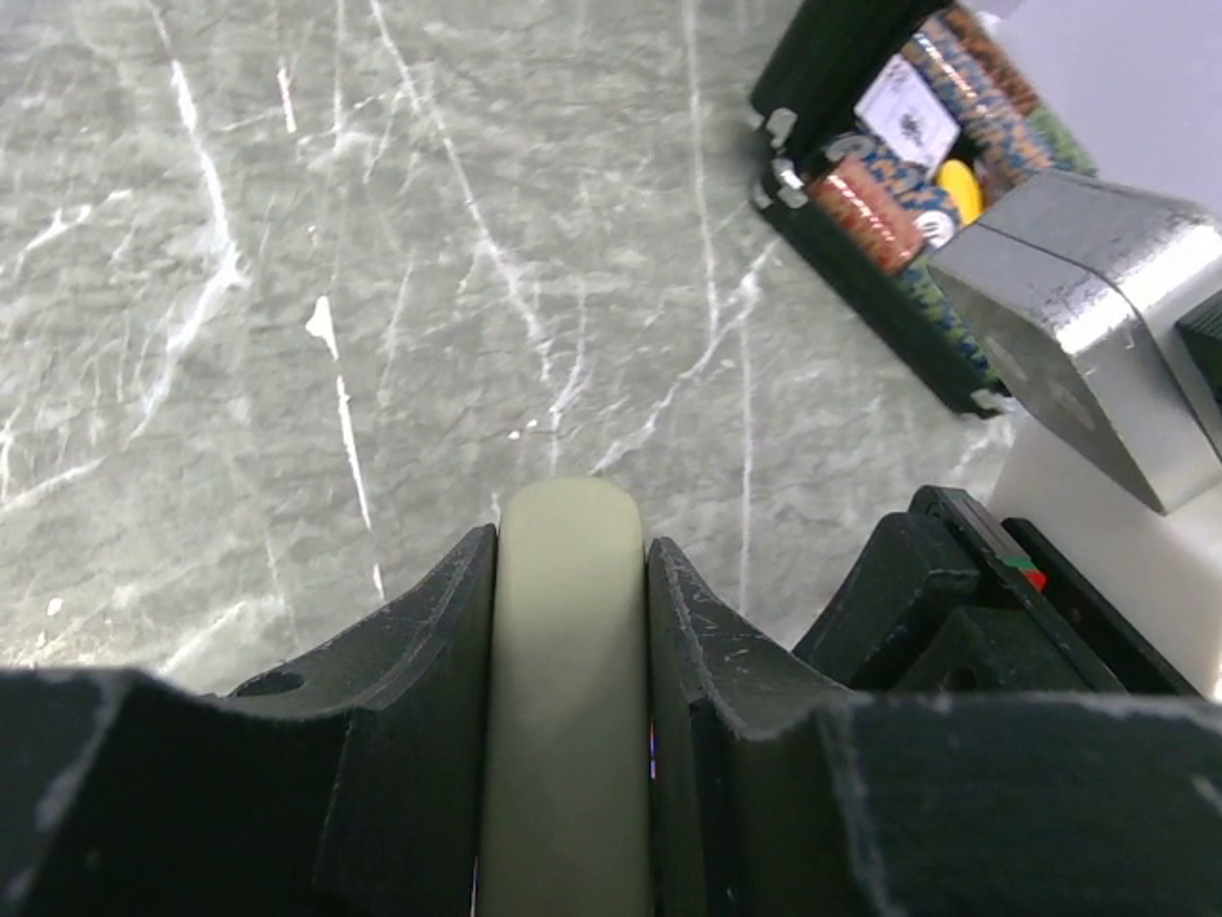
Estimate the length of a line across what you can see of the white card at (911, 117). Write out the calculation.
True size: about 7.0 cm
Edge pixels: (874, 82), (947, 150)
Size in the image = sqrt((947 - 874)^2 + (150 - 82)^2) = 100 px
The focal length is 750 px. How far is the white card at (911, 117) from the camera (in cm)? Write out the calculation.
Distance = focal length * true size / size in the image = 750 * 7.0 / 100 = 52.5 cm
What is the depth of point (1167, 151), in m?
0.58
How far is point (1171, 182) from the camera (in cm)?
58.3
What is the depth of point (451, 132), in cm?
35.8
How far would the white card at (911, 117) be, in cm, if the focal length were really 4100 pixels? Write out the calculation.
Distance = focal length * true size / size in the image = 4100 * 7.0 / 100 = 287.0 cm
